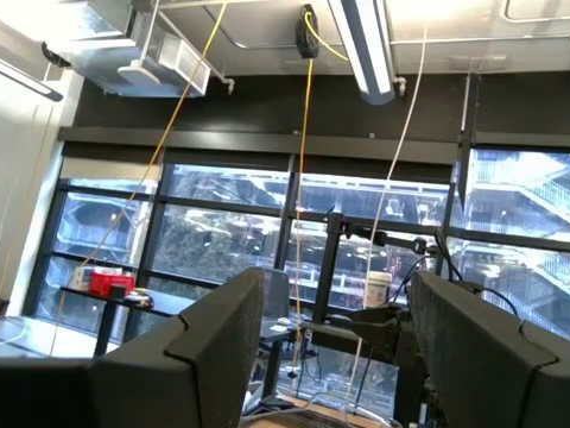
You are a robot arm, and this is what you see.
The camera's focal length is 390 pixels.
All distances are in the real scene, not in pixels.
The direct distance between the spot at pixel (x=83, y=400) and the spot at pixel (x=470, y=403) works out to 0.2 ft.
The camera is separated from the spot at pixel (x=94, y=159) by 15.5 ft.
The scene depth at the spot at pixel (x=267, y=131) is 12.7 ft.
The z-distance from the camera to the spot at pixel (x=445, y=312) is 0.3 ft.
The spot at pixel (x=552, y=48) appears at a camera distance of 9.0 ft.
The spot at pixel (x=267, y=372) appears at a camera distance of 8.1 ft.
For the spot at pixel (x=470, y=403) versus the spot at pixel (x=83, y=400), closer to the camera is the spot at pixel (x=83, y=400).
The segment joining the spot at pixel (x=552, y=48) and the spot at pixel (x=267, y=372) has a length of 10.1 ft.
